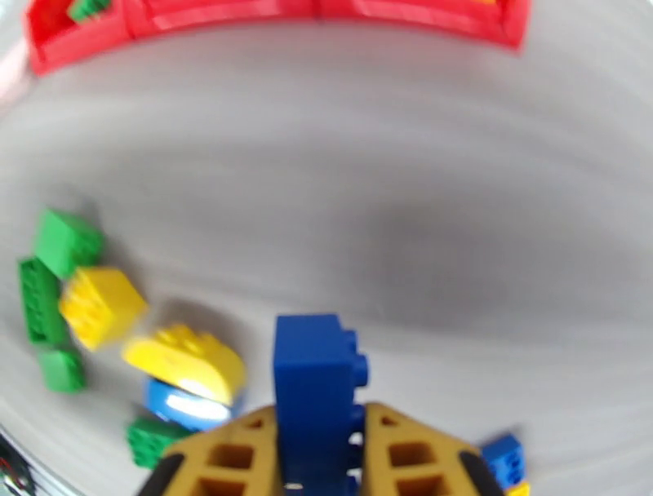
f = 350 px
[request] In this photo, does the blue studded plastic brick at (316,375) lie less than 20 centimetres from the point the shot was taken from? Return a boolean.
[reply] true
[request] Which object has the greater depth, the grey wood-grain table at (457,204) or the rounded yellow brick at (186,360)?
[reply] the grey wood-grain table
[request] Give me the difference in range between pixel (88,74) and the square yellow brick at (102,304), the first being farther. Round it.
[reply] 5 centimetres
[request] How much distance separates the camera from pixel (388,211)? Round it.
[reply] 17 centimetres
